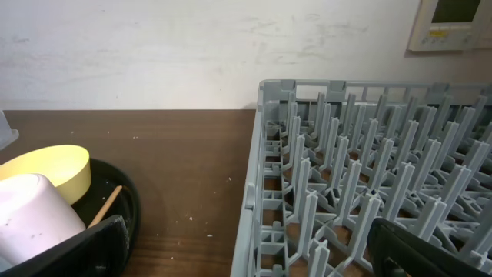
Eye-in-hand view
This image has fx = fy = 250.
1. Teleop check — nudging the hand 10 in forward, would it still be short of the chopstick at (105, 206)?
No
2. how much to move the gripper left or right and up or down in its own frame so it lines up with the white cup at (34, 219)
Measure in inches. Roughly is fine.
Left by 8 in, then down by 4 in
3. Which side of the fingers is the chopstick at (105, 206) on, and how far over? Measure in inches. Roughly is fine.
Left by 7 in
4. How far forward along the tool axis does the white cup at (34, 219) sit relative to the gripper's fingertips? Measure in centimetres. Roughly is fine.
11 cm
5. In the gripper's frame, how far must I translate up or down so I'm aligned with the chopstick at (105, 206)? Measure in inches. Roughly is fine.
Down by 6 in
